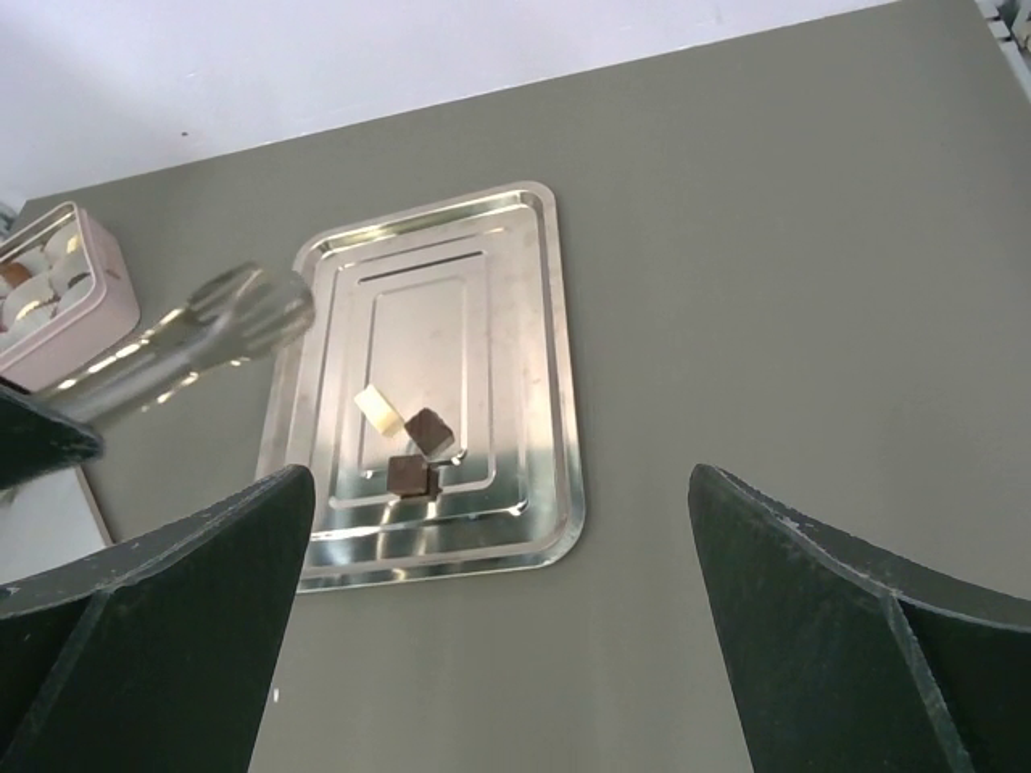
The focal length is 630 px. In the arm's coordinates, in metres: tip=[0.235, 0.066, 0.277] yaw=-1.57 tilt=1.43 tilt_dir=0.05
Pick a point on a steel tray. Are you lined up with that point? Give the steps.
Steel tray: pixel (442, 298)
Going straight down, the gripper lands at: (633, 658)
Error right in the picture ~ -0.135 m
Error up in the picture ~ 0.294 m
Picture right, in the arm's axes = (cos(yaw), sin(yaw)) = (cos(-1.57), sin(-1.57)) = (0.001, -1.000)
Picture up, in the arm's axes = (-sin(yaw), cos(yaw)) = (1.000, 0.001)
Move = error right * picture right + error up * picture up = -0.135 * (0.001, -1.000) + 0.294 * (1.000, 0.001) = (0.294, 0.135) m
New position = tip + move = (0.235, 0.066) + (0.294, 0.135) = (0.529, 0.201) m
Distance to move = sqrt(0.294**2 + 0.135**2) = 0.324 m
Lined up (within 0.02 m)? 0.324 >= 0.02, so no
